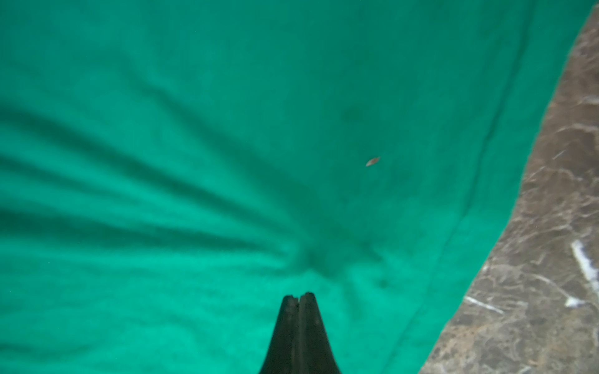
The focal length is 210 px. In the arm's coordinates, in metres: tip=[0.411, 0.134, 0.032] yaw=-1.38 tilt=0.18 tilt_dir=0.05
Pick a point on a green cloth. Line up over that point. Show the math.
Green cloth: at (196, 123)
Where the gripper would land: (298, 277)
Offset right in the image ≈ -0.042 m
Offset up in the image ≈ 0.073 m
Image right, in the arm's axes = (cos(yaw), sin(yaw)) = (cos(-1.38), sin(-1.38)) = (0.190, -0.982)
Image up, in the arm's axes = (-sin(yaw), cos(yaw)) = (0.982, 0.190)
Move = offset right · image right + offset up · image up = -0.042 · (0.190, -0.982) + 0.073 · (0.982, 0.190) = (0.064, 0.055) m
New position = tip + move = (0.411, 0.134) + (0.064, 0.055) = (0.475, 0.189) m
Length of the move = √(0.064² + 0.055²) = 0.084 m
Already lined up (within 0.02 m)? 0.084 ≥ 0.02, so no
